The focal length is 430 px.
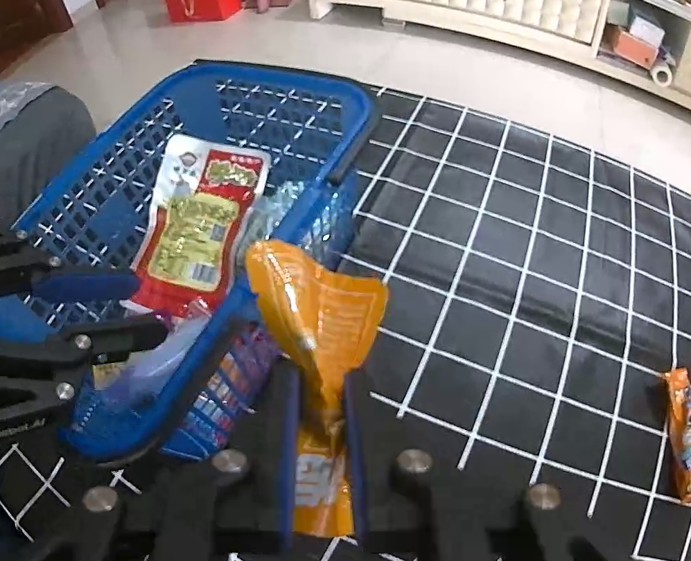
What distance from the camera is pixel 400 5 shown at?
52.59 inches

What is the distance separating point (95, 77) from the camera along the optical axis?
149.7 cm

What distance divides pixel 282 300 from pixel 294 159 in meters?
0.232

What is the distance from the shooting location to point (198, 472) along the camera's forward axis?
0.068 m

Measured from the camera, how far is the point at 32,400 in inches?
4.03

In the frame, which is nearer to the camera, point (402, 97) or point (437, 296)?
point (437, 296)

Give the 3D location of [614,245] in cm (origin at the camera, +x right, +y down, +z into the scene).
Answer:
(24.1, -3.0, 32.5)

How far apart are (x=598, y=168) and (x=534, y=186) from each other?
3.64 inches

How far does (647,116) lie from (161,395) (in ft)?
5.200

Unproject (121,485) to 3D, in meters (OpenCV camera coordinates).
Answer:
(-0.152, 0.143, 0.240)

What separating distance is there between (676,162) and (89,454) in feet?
4.904

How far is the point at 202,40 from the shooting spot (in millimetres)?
1530

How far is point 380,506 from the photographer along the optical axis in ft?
0.224

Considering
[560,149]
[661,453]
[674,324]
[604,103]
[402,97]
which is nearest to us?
[661,453]

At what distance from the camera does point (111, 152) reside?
0.841 feet

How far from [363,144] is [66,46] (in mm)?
2635

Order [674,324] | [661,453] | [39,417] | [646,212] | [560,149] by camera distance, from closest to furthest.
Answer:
[39,417]
[661,453]
[674,324]
[646,212]
[560,149]

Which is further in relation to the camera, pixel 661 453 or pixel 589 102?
pixel 589 102

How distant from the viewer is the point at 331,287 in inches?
4.78

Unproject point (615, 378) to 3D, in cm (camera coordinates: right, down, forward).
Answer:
(20.1, 7.3, 26.3)

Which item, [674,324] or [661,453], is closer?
[661,453]

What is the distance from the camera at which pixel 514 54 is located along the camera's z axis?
1294 mm

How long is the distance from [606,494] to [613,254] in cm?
20.2
